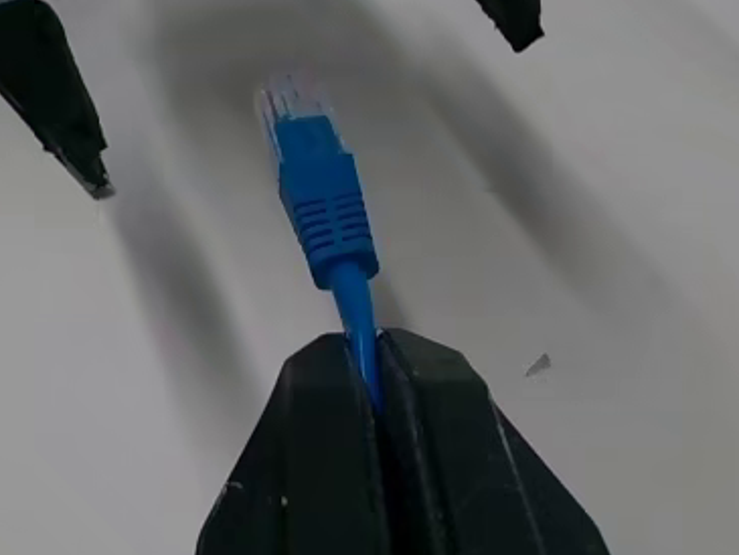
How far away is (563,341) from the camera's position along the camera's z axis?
172mm

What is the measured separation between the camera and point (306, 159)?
13.0 cm

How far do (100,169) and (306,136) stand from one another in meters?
0.035

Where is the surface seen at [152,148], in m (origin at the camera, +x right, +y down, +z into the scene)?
(-0.057, -0.034, 0.204)

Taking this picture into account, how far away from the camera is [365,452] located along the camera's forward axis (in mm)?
69

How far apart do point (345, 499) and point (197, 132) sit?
0.524 feet

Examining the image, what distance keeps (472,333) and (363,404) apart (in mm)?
100

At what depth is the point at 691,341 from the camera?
17.2 cm

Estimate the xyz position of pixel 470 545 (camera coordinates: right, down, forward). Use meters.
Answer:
(0.008, 0.020, 0.061)

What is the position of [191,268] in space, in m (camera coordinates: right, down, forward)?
(-0.041, -0.002, 0.183)

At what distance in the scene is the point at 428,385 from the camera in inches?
3.00

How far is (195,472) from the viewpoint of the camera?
154 millimetres

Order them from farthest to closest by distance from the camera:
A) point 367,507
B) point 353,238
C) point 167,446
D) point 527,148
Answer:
1. point 527,148
2. point 167,446
3. point 353,238
4. point 367,507

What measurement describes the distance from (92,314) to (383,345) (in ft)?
0.339

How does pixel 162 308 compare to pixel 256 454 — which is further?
pixel 162 308

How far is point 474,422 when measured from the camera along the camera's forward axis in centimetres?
7.3

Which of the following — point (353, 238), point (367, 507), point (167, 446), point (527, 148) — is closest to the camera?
point (367, 507)

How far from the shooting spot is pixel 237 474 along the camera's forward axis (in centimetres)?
7.4

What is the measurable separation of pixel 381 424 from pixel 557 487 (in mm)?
18

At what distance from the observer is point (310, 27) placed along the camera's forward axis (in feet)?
0.761

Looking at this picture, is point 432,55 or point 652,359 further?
point 432,55

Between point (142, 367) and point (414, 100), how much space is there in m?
0.101

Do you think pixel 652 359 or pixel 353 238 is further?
pixel 652 359
